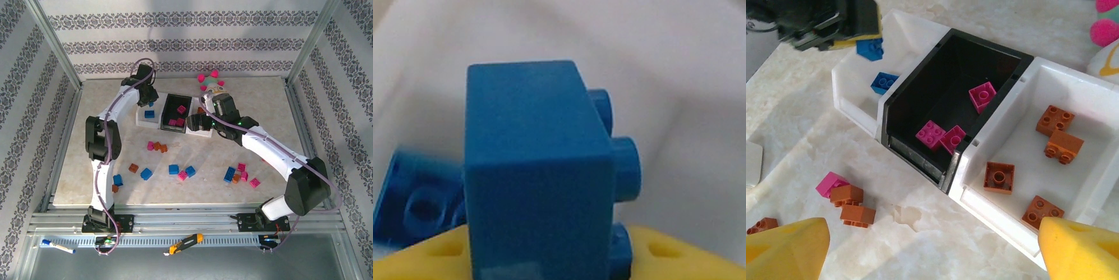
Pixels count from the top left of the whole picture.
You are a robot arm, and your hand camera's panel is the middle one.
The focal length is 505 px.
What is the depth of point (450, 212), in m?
0.168
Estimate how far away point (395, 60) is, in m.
0.115
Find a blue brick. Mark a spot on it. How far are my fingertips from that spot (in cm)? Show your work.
Where the fingertips would meet: at (552, 254), depth ≈ 9.4 cm
Blue brick: at (533, 143), depth ≈ 6.5 cm
Ahead = object depth - fingertip depth = 6.5 - 9.4 = -2.9 cm
Right of the fingertips ≈ -0.3 cm
Down from the fingertips ≈ -2.5 cm
Total distance = sqrt(ahead^2 + right^2 + down^2) = sqrt((-2.9)^2 + (-0.3)^2 + (-2.5)^2) = 3.8 cm
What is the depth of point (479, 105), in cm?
7.5
